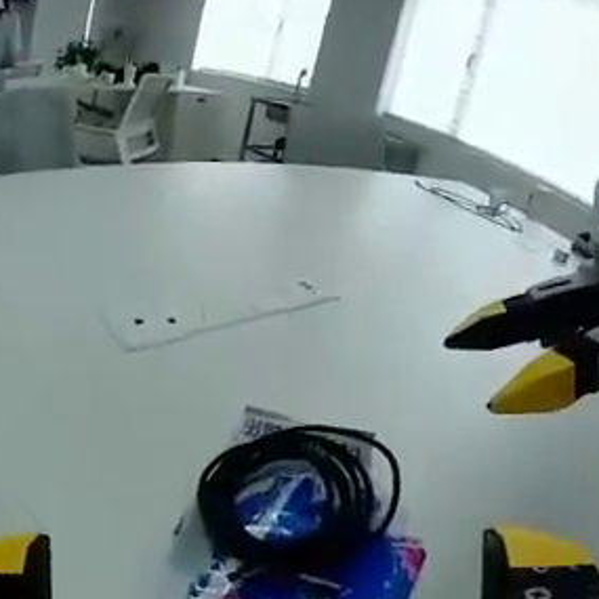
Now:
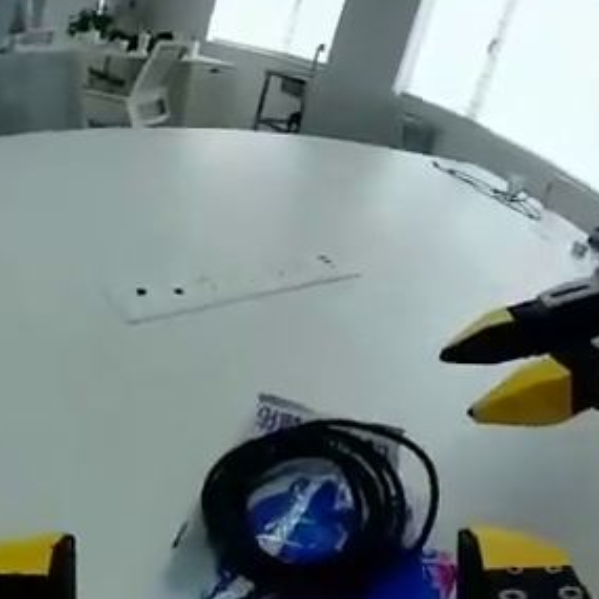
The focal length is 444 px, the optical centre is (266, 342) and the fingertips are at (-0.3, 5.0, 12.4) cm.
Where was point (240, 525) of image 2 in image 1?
[230, 515]
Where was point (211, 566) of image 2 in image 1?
[207, 550]
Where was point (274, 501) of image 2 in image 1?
[258, 497]
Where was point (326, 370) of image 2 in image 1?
[308, 384]
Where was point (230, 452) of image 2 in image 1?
[220, 456]
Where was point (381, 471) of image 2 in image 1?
[353, 469]
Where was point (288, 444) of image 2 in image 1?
[270, 449]
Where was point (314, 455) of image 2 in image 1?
[293, 457]
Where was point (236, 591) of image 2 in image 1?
[227, 569]
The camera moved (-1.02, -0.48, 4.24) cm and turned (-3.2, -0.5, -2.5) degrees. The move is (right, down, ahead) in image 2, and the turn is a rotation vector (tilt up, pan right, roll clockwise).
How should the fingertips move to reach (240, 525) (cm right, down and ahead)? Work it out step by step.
Match in image 1: (230, 515)
Lens distortion: small
With the camera's turn undone = (230, 515) rotated by (3.2, 0.5, 2.5) degrees = (228, 485)
Disparity in y = 485 − 525 = -40 px
Pixels from centre = 485 − 342 = 143 px
Depth = (focal length × move down − pixels from centre × move ahead) / disparity = (444 × (-0.48) − 143 × 4.24) / (-40) = (-213.12 − 606.32) / (-40) = -819.44 / (-40) = 20.5 cm
Right of the camera ≈ -1.3 cm
Down from the camera ≈ 9.0 cm
From the fingertips = (right, down, depth) − fingertips = (-1.3, 9.0, 20.5) − (-0.3, 5.0, 12.4) = (-1.0, 4.0, 8.1) cm
Would the fingertips close on that exact spot? no
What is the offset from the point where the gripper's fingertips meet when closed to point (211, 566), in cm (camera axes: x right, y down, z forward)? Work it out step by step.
Match in image 1: (207, 550)
Lens distortion: large, but it mostly cancels out here
With the camera's turn undone = (207, 550) rotated by (3.2, 0.5, 2.5) degrees = (204, 518)
Disparity in y = 518 − 566 = -48 px
Pixels from centre = 518 − 342 = 176 px
Depth = (focal length × move down − pixels from centre × move ahead) / disparity = (444 × (-0.48) − 176 × 4.24) / (-48) = (-213.12 − 746.24) / (-48) = -959.36 / (-48) = 20.0 cm
Right of the camera ≈ -2.8 cm
Down from the camera ≈ 11.2 cm
From the fingertips = (right, down, depth) − fingertips = (-2.8, 11.2, 20.0) − (-0.3, 5.0, 12.4) = (-2.5, 6.2, 7.6) cm
Would the fingertips close on that exact spot? no
